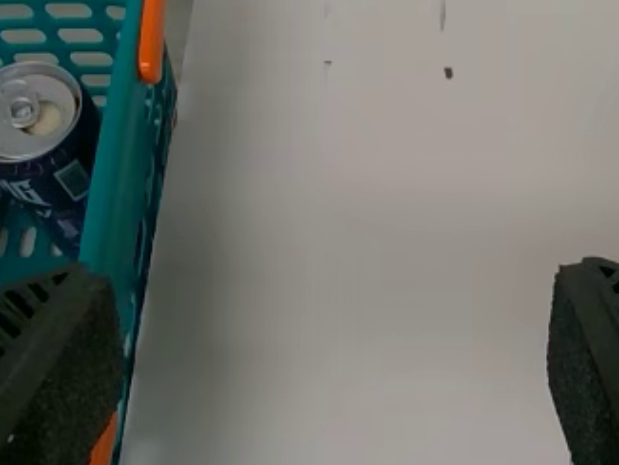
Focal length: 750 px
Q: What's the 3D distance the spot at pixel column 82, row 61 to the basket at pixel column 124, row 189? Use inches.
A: roughly 8.3 inches
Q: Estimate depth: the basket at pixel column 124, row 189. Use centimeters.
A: roughly 27.6 centimeters
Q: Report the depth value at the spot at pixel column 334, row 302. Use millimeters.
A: roughly 307 millimeters
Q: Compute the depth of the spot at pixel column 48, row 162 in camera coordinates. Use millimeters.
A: roughly 342 millimeters
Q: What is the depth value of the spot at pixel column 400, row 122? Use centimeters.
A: roughly 34.1 centimeters
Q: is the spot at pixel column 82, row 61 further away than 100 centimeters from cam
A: no
